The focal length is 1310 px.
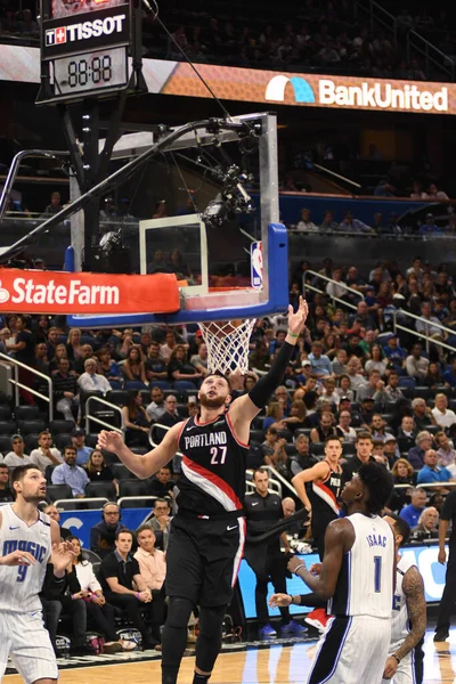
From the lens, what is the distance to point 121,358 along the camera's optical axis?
1883 cm

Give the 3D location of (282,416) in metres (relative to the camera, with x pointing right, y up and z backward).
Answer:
(0.74, -1.03, -17.95)

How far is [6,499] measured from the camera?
13.3 meters

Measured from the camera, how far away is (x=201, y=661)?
7562 millimetres

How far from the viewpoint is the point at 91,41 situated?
961cm

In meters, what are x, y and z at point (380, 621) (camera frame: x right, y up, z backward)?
(0.77, -1.41, -6.60)

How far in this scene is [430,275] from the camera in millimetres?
25781

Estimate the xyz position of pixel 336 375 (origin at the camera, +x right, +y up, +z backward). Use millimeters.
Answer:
(1665, -514, -20000)

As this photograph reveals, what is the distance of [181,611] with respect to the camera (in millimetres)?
7445

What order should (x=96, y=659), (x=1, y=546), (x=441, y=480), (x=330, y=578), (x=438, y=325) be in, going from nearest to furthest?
(x=330, y=578)
(x=1, y=546)
(x=96, y=659)
(x=441, y=480)
(x=438, y=325)

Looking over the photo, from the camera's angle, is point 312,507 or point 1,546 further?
point 312,507

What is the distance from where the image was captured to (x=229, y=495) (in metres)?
7.75

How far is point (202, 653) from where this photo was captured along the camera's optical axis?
758 cm

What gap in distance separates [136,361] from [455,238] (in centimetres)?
1161

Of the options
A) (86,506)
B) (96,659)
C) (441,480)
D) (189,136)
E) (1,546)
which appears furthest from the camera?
(441,480)

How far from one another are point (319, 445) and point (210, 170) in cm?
760

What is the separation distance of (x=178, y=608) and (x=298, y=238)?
18377 mm

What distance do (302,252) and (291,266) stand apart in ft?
1.90

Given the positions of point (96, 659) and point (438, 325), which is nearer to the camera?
point (96, 659)

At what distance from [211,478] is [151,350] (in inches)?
431

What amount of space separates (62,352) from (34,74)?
6541mm

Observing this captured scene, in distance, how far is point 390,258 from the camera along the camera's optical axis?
26938mm

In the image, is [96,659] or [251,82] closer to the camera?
[96,659]
